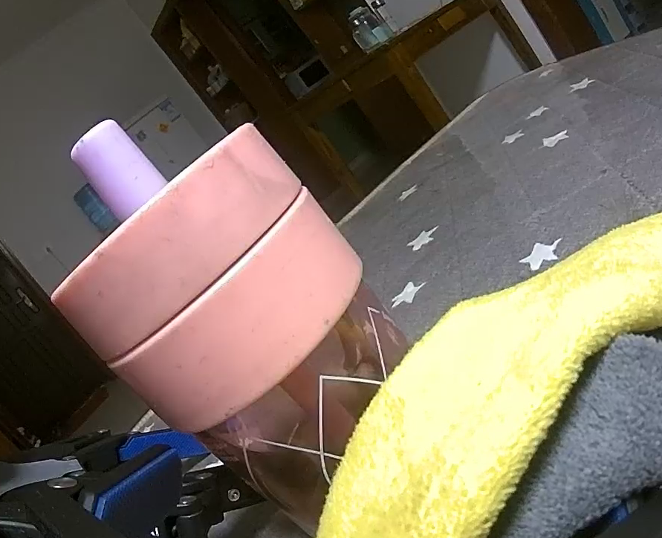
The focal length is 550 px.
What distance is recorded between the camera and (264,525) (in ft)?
0.781

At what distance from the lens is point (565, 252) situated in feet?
0.852

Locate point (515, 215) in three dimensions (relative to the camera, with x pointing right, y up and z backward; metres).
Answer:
(0.115, 0.035, -0.335)

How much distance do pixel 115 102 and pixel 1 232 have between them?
1.454 metres

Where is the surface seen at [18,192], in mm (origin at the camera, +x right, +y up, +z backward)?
(-2563, 679, -4019)

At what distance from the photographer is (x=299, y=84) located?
178.80 inches

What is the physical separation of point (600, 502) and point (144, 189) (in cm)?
15.3

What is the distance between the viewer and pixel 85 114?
4.295 meters

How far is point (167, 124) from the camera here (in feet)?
14.693

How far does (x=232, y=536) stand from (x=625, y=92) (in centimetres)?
42.3

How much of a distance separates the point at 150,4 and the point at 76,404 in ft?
11.407

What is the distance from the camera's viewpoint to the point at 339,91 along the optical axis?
88.24 inches

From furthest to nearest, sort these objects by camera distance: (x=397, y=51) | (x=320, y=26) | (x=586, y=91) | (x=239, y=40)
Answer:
(x=239, y=40) > (x=320, y=26) > (x=397, y=51) > (x=586, y=91)

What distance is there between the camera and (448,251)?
355mm

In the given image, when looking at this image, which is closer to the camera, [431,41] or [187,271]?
[187,271]

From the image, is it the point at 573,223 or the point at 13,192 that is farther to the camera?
the point at 13,192

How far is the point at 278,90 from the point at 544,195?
4.327 metres

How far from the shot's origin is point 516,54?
246.0cm

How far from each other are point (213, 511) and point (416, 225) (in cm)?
29.1

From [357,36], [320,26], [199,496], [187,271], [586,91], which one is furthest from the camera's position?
[320,26]

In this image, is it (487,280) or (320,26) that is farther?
(320,26)

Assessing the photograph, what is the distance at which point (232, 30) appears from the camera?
13.789ft

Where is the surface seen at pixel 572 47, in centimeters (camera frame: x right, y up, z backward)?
(109.6, 105.0, -225.5)
